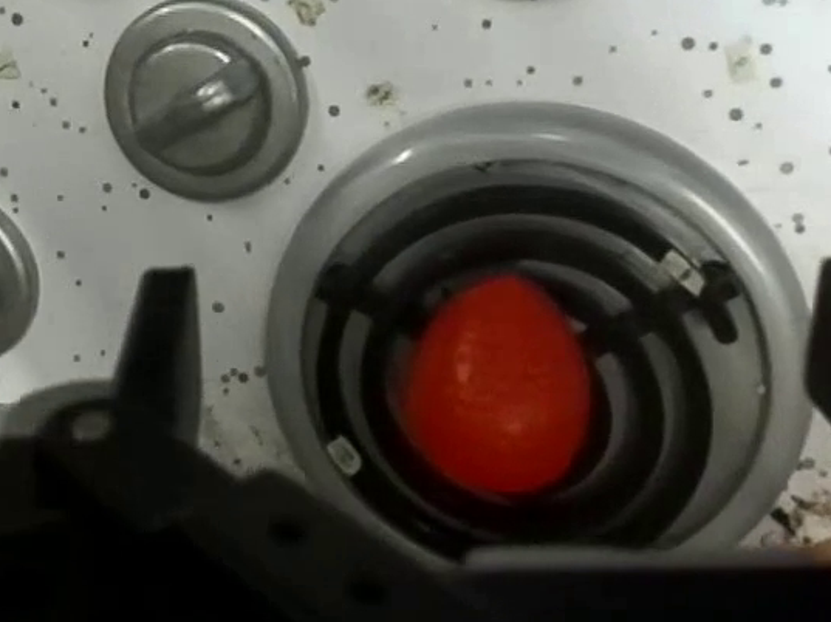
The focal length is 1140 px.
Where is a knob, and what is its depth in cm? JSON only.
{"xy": [206, 98], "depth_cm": 28.3}
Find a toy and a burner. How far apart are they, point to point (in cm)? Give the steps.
Toy: at (499, 387), depth ≈ 26.1 cm
Burner: at (534, 130), depth ≈ 27.3 cm
Difference across the image ≈ 6.1 cm
Depth difference = 27.3 - 26.1 = 1.2 cm
Straight-line distance = sqrt(difference across the image^2 + depth difference^2) = sqrt(6.1^2 + 1.2^2) = 6.2 cm
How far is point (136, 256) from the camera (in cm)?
31.7
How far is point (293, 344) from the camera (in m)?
0.298
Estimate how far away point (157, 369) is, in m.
0.125
